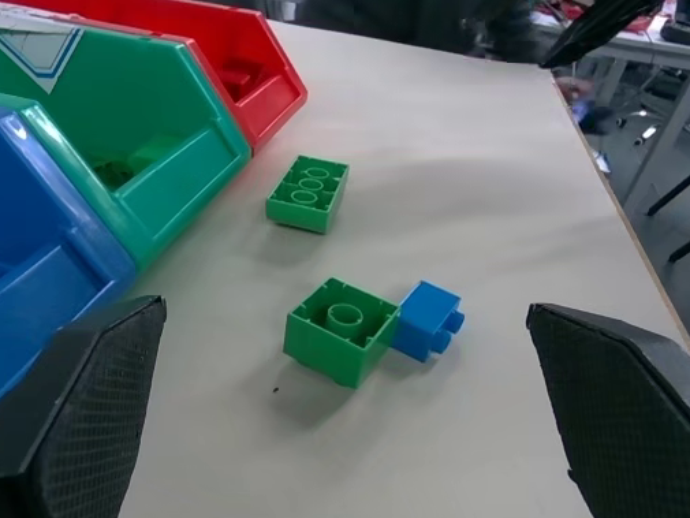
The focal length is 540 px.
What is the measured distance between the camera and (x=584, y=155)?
0.44m

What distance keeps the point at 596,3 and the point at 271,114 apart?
9.36 inches

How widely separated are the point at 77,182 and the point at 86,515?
0.472 ft

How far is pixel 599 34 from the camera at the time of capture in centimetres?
39.8

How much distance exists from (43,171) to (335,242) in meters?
0.15

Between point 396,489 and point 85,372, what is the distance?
126 millimetres

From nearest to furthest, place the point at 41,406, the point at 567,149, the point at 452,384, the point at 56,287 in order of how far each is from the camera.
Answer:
the point at 41,406
the point at 56,287
the point at 452,384
the point at 567,149

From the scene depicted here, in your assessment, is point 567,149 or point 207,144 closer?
point 207,144

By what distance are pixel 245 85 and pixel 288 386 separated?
0.718 feet

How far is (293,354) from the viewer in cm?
20.1

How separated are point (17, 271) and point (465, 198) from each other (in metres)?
0.26

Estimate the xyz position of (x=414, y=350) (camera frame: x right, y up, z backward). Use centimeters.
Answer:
(2.7, -3.6, -21.4)

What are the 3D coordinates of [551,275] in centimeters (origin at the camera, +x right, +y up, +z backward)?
(10.6, -0.9, -28.4)

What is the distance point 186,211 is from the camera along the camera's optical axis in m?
0.23

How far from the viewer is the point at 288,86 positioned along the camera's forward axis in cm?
38.2

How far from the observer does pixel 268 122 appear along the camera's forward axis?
1.094 feet

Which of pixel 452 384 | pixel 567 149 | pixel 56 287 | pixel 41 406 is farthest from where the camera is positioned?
pixel 567 149

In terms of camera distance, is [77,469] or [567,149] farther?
[567,149]

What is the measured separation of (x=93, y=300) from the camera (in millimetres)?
170

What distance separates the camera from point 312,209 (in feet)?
0.88

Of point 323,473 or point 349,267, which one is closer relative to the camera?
point 323,473

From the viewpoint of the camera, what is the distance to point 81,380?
6.4 cm

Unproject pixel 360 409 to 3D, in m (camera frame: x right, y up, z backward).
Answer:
(0.005, -0.054, -0.190)
